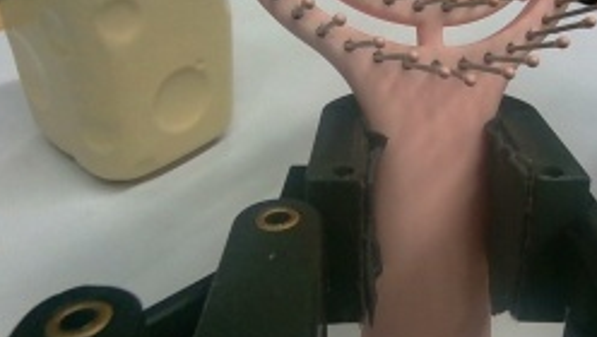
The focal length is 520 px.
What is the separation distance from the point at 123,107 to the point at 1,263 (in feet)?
0.261

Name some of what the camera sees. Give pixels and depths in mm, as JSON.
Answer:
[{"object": "cup", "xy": [119, 37], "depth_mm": 218}, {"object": "handle", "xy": [429, 229], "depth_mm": 92}]

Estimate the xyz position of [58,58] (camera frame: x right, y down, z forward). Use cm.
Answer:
(-9.8, -4.6, 23.0)

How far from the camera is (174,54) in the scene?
0.787 feet

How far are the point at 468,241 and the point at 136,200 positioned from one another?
0.672 feet

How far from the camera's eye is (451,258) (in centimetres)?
9.2

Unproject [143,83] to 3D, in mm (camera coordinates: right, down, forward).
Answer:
(-66, -38, 236)

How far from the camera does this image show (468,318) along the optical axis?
94 millimetres

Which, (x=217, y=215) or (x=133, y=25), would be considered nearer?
(x=133, y=25)

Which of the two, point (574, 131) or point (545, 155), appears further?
point (574, 131)

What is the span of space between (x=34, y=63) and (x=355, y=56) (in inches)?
8.15

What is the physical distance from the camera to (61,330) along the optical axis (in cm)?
6.3

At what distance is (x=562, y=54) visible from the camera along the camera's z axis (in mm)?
408

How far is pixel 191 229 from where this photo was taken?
0.254 meters

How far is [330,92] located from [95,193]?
15.5 cm

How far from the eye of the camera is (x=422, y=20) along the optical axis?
0.273ft

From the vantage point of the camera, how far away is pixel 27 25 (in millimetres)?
234

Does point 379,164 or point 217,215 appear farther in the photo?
point 217,215
